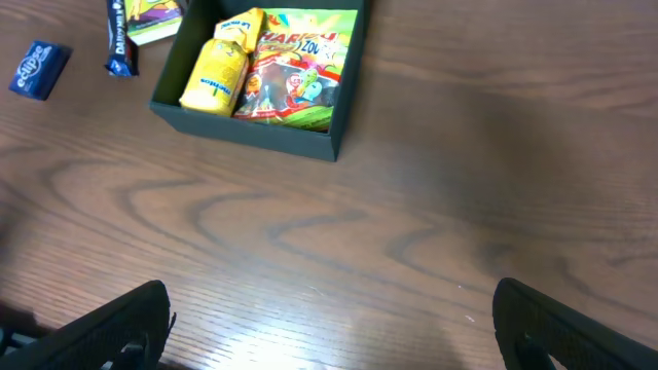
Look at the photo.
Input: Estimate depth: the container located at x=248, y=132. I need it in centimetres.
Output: 36.3 cm.
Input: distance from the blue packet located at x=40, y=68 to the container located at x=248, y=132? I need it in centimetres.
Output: 31.4 cm.
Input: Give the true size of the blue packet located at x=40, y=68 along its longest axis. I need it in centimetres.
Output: 8.0 cm.
